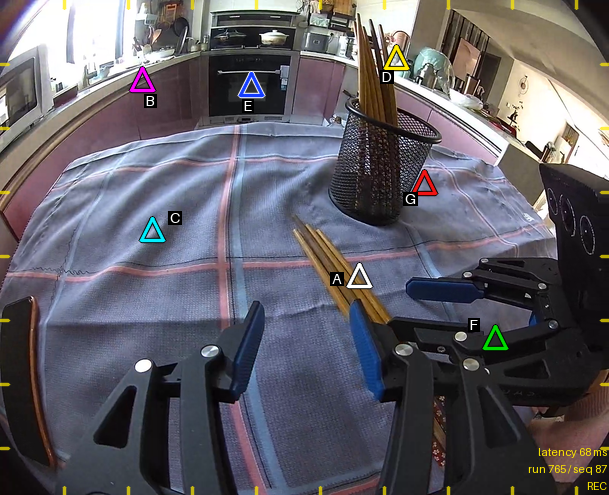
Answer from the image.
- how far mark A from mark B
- ~1.134 m
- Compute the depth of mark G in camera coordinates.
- ~0.289 m
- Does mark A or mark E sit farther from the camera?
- Mark E
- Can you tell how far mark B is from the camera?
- ~0.621 m
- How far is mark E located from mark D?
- ~1.310 m
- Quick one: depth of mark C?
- ~0.165 m
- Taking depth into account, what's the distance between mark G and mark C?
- ~0.326 m
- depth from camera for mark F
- ~0.082 m
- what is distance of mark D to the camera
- ~1.178 m
